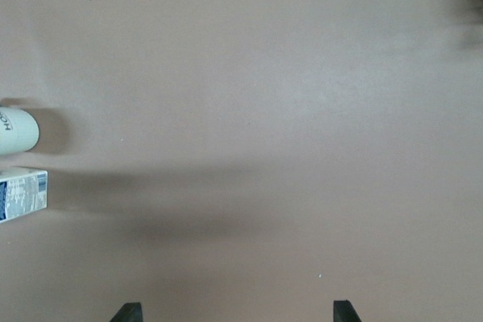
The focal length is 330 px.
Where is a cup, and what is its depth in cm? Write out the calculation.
Position in the image: (15, 131)
Endpoints: (15, 108), (15, 153)
Apparent size = 153 - 108 = 45 px
True size ≈ 7.5 cm
Depth = focal length × true size / apparent size = 330 × 7.5 / 45 = 55.0 cm
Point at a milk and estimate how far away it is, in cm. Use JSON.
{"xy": [20, 195], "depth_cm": 53.5}
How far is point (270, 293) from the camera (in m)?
0.627
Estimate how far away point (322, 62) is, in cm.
53.8
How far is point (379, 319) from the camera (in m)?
0.628
